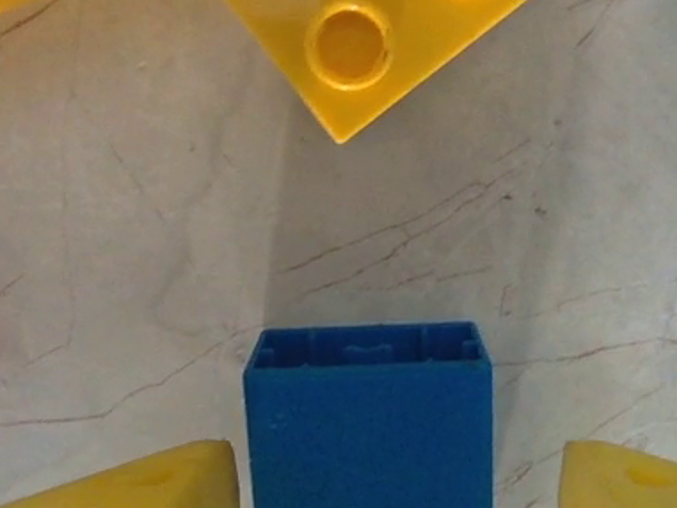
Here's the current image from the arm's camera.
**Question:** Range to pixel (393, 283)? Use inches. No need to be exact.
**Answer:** It's 4 in away.

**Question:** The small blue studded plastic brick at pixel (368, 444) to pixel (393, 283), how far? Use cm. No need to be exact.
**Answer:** Somewhere around 2 cm.

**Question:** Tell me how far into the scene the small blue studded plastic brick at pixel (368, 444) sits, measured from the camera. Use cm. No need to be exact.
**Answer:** Estimated at 9 cm.

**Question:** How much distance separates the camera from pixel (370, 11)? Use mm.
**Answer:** I'd say 71 mm.

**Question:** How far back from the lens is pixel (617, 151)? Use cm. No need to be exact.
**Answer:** About 9 cm.

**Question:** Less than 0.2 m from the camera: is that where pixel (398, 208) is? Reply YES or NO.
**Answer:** YES

